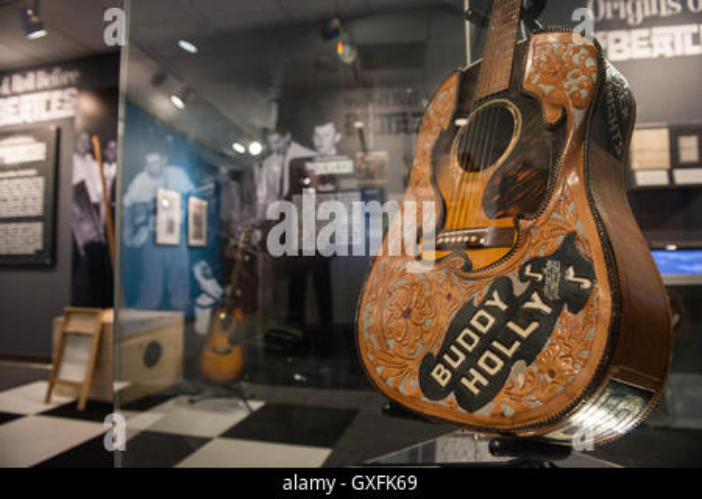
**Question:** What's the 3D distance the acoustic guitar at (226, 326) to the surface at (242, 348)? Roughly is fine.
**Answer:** Just about 0.2 m.

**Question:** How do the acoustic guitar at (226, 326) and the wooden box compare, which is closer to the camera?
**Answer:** The wooden box, I think.

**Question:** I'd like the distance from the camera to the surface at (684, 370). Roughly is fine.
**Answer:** It's 2.3 m away.

